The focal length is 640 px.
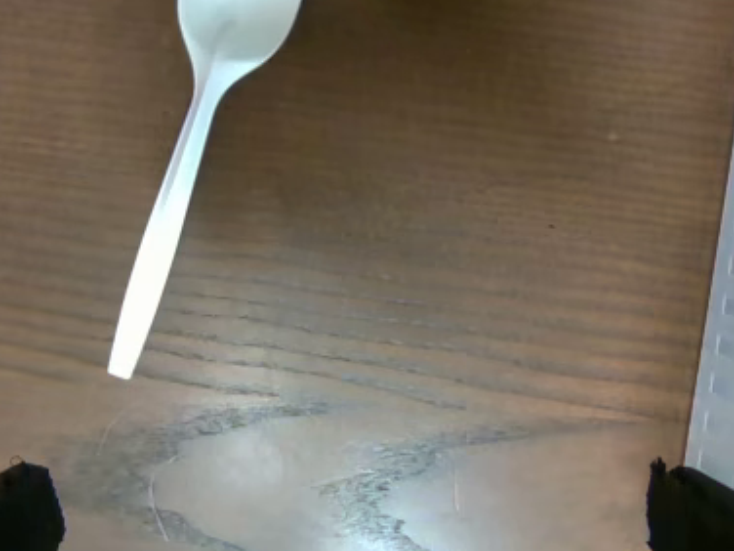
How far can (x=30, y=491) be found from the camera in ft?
0.290

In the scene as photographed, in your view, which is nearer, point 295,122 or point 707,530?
point 707,530

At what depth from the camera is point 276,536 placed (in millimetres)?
226

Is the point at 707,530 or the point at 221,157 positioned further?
the point at 221,157

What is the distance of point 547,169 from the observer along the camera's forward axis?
21.6 centimetres

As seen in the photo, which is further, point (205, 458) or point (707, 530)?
point (205, 458)

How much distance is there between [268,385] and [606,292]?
0.122 meters

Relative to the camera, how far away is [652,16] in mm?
212

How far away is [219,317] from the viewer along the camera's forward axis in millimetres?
215

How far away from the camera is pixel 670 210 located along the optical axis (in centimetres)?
22.1

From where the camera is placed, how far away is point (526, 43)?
0.690 ft

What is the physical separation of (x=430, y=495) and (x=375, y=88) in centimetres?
14.3

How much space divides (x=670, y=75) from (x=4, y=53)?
0.219 meters

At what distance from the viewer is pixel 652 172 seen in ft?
0.717

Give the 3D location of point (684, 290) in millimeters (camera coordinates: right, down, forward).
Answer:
(111, 5, 225)

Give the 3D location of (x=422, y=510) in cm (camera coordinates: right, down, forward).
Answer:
(2.0, 8.5, 22.8)

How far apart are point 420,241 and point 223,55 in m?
0.088

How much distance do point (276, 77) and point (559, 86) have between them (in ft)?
0.308

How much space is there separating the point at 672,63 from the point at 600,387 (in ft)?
0.372

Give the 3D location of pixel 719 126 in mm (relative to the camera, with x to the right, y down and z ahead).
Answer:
(120, -51, 218)

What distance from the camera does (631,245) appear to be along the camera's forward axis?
22.1 centimetres
